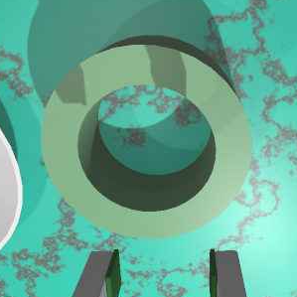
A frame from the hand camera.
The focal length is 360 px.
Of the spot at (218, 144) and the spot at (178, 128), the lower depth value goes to the spot at (218, 144).
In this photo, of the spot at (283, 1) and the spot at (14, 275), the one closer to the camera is the spot at (283, 1).
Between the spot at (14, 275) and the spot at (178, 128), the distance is 0.185 m.
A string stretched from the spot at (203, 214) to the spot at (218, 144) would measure 0.046 m.
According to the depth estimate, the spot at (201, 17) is 0.214 m from the camera.
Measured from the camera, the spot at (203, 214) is 0.212 m away.
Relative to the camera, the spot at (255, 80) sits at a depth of 0.225 m.
